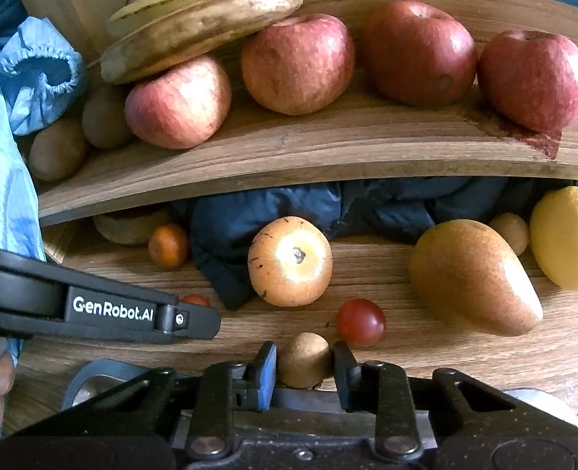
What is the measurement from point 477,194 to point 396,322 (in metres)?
0.088

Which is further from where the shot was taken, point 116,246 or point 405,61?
point 116,246

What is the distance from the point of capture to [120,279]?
0.234 meters

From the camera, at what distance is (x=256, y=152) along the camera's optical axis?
17.5 centimetres

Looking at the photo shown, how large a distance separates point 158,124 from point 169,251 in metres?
0.085

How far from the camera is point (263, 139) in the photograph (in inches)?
7.13

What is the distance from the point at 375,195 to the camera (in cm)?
17.3

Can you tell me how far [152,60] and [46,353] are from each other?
23.5 centimetres

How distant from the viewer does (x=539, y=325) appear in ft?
0.455

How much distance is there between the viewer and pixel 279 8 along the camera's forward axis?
138 mm

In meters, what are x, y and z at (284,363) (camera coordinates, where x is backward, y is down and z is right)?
(-0.136, 0.056, -0.002)

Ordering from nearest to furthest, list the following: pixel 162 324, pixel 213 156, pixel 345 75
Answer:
pixel 162 324, pixel 345 75, pixel 213 156

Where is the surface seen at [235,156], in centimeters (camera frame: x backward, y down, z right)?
(-17.8, -4.4, -3.0)

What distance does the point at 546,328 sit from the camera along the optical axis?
136 mm

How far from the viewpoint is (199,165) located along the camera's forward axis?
18.2cm

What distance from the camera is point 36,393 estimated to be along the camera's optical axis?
0.185m

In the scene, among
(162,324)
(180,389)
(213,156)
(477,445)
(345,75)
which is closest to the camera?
(477,445)

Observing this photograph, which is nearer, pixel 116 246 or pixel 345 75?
pixel 345 75

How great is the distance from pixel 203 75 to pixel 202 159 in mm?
50

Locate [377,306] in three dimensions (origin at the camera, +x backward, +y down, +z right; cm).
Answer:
(-15.8, 3.5, 4.4)

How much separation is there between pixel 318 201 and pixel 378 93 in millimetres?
79

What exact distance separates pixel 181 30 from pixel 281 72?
55 mm

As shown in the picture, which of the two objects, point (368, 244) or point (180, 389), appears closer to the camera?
point (180, 389)
